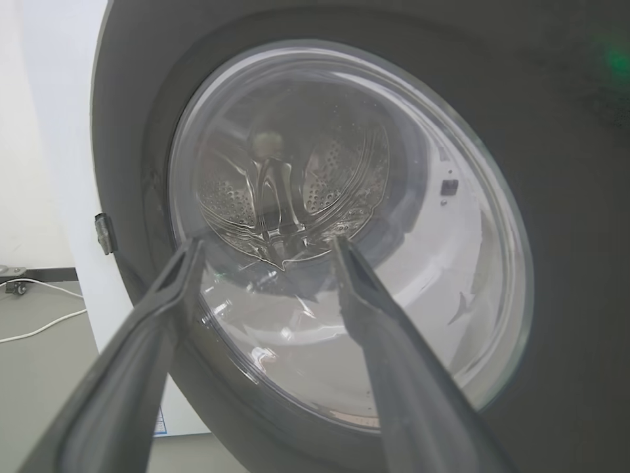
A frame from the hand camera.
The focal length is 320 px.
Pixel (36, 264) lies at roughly 935 mm from the camera.
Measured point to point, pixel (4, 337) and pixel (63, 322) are 140 mm apart.
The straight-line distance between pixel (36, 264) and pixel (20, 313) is 173 mm.
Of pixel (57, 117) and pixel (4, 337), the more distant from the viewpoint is pixel (4, 337).
